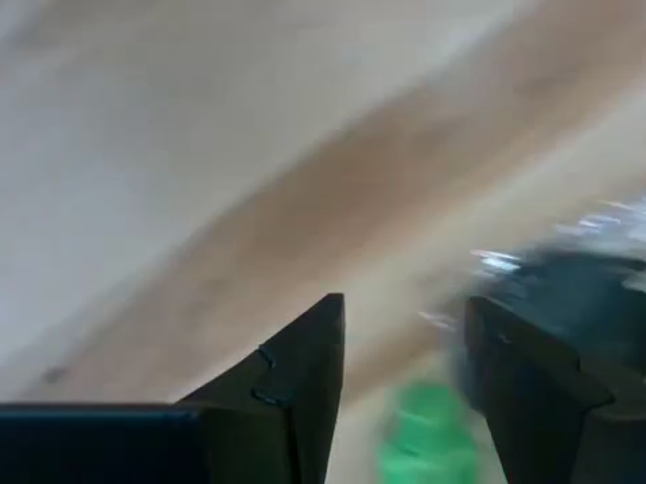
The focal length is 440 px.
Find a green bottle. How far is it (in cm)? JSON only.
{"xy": [425, 455], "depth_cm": 16.6}
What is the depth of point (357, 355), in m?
0.162
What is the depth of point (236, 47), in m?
0.125
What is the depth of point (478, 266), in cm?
15.9
